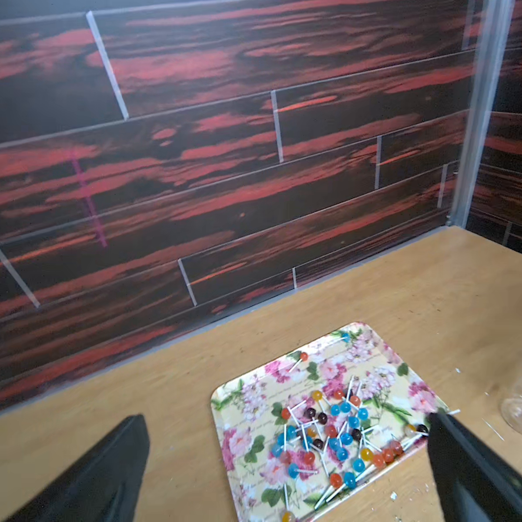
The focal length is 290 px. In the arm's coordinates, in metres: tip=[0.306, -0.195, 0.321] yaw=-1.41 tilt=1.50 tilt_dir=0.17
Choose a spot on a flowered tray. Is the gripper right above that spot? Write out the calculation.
Flowered tray: at (351, 352)
Spot straight below the gripper: below the picture
Error right in the picture ≈ 0.082 m
Error up in the picture ≈ 0.299 m
Picture right, in the arm's axes = (cos(yaw), sin(yaw)) = (cos(-1.41), sin(-1.41)) = (0.160, -0.987)
Picture up, in the arm's axes = (-sin(yaw), cos(yaw)) = (0.987, 0.160)
Move = error right · picture right + error up · picture up = 0.082 · (0.160, -0.987) + 0.299 · (0.987, 0.160) = (0.308, -0.033) m
Goal = tip + move = (0.306, -0.195) + (0.308, -0.033) = (0.614, -0.228) m
Distance to move = √(0.308² + (-0.033)²) = 0.310 m
Lined up (within 0.02 m)? 0.310 ≥ 0.02, so no
